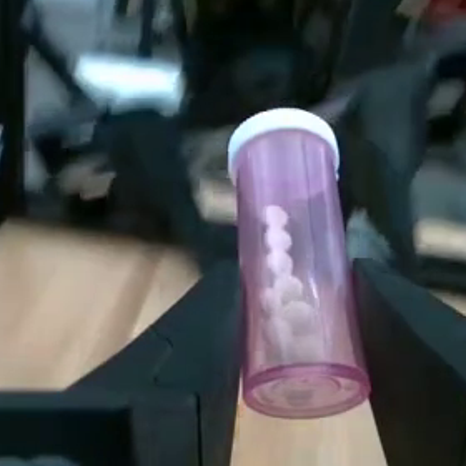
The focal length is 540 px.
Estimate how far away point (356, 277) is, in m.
0.098
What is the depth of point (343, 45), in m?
0.224
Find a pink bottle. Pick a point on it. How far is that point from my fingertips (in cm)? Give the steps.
Where the fingertips would meet: at (295, 279), depth ≈ 10.9 cm
Pink bottle: at (288, 260), depth ≈ 10.0 cm
Ahead = object depth − fingertip depth = 10.0 − 10.9 = -0.9 cm
Right of the fingertips ≈ -0.2 cm
Down from the fingertips ≈ -0.5 cm
Distance = √(ahead² + right² + down²) = √((-0.9)² + (-0.2)² + (-0.5)²) = 1.0 cm
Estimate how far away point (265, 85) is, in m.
0.220
